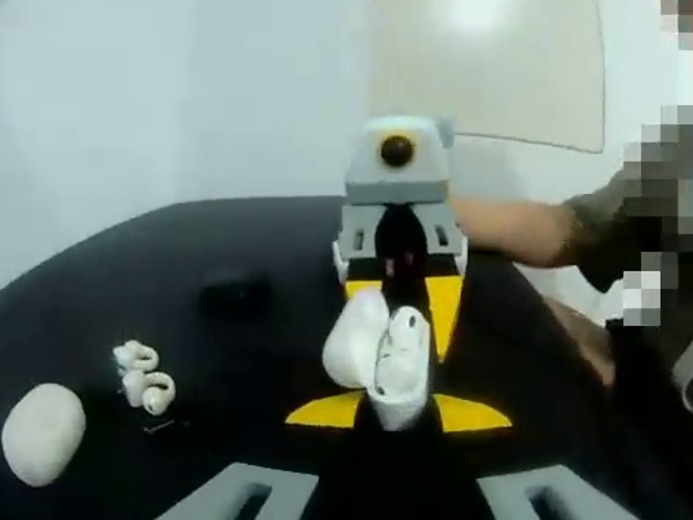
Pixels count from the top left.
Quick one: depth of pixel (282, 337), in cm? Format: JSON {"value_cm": 18.5}
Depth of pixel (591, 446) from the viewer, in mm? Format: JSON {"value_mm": 82}
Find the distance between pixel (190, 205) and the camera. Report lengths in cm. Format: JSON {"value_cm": 68.0}
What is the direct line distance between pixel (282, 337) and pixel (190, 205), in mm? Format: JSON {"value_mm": 625}
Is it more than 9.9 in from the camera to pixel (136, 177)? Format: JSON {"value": true}
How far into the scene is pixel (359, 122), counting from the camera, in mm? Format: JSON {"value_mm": 642}
